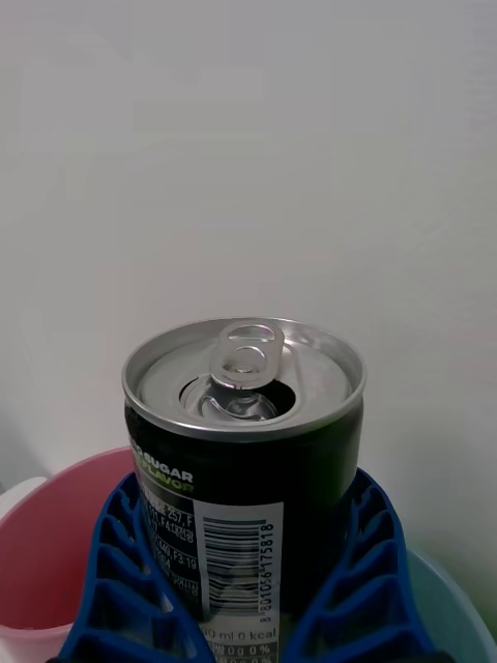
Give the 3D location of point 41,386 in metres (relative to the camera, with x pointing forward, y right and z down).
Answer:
(0.553, -0.276, 0.071)

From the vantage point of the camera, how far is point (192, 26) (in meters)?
0.199

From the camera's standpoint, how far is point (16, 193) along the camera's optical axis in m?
0.380

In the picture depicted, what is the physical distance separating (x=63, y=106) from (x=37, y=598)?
1.192 feet

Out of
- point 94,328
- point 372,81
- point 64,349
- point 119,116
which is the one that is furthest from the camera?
point 64,349

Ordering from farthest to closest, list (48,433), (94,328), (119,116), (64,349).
(48,433), (64,349), (94,328), (119,116)

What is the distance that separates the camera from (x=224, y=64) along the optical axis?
200mm

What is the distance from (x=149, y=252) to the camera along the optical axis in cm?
28.9

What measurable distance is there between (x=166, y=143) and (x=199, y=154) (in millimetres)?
25

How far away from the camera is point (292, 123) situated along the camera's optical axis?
0.197 m

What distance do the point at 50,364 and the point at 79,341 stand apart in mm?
109

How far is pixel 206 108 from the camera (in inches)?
8.46

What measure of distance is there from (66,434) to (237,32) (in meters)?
0.532

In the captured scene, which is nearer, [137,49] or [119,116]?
[137,49]

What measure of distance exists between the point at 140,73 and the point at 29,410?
0.534 metres

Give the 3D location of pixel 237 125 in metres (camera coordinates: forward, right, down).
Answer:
(0.211, -0.003, -0.109)

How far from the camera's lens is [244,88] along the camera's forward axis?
20.0 cm

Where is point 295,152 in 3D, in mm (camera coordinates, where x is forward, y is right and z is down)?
(203, 26, -91)

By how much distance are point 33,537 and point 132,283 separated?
8.42 inches

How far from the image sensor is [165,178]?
0.251m

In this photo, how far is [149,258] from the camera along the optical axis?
292 mm

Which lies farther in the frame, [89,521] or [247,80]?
[89,521]

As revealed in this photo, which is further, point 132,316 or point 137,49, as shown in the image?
point 132,316
